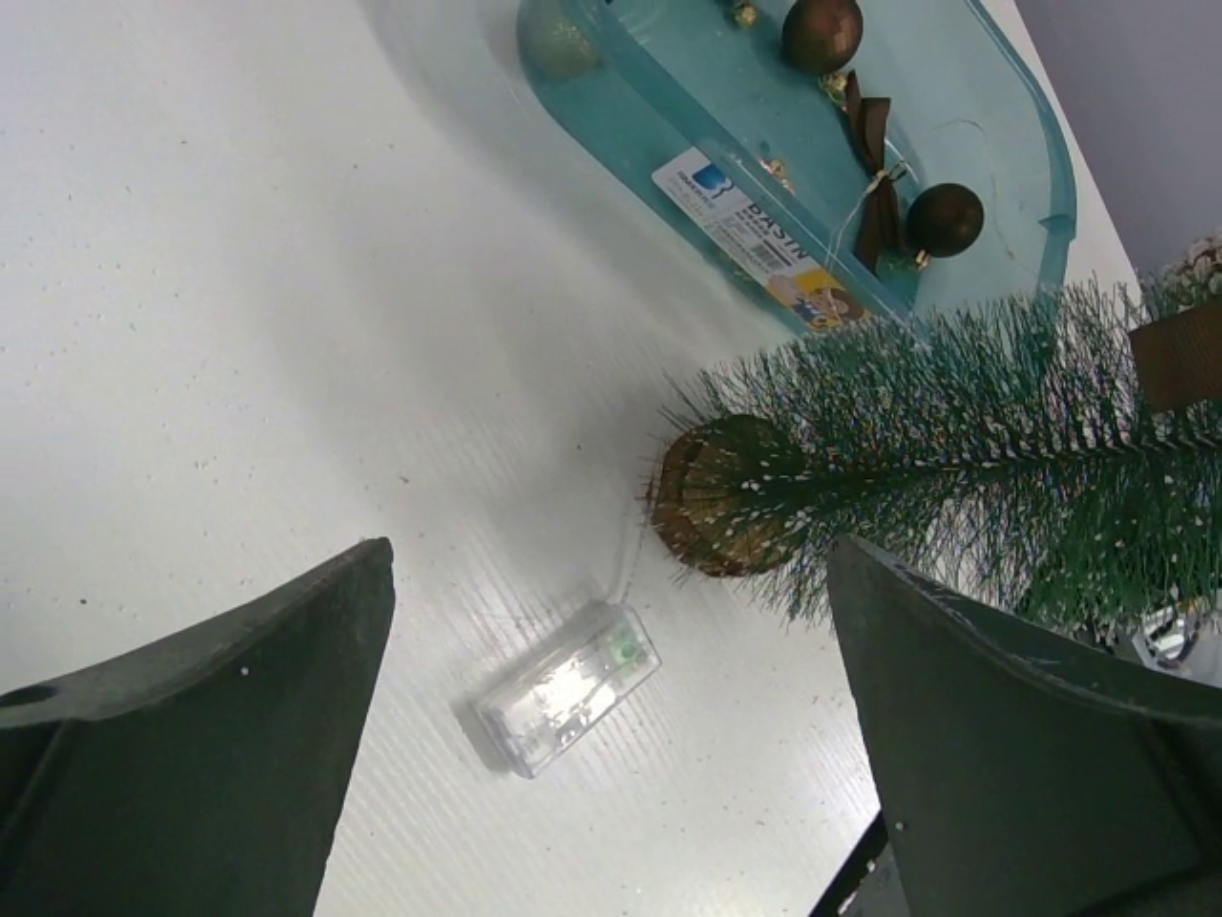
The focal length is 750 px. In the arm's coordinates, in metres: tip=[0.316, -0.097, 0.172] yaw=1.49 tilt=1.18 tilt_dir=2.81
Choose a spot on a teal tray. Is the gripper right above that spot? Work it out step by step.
Teal tray: pixel (646, 81)
Going straight down, the gripper lands at: (394, 594)
Offset right in the image ≈ 0.064 m
Offset up in the image ≈ 0.197 m
Image right, in the arm's axes = (cos(yaw), sin(yaw)) = (cos(1.49), sin(1.49)) = (0.081, 0.997)
Image up, in the arm's axes = (-sin(yaw), cos(yaw)) = (-0.997, 0.081)
Move = offset right × image right + offset up × image up = 0.064 × (0.081, 0.997) + 0.197 × (-0.997, 0.081) = (-0.191, 0.080) m
New position = tip + move = (0.316, -0.097) + (-0.191, 0.080) = (0.125, -0.017) m
Length of the move = √((-0.191)² + 0.080²) = 0.207 m
Lined up (within 0.02 m)? 0.207 ≥ 0.02, so no
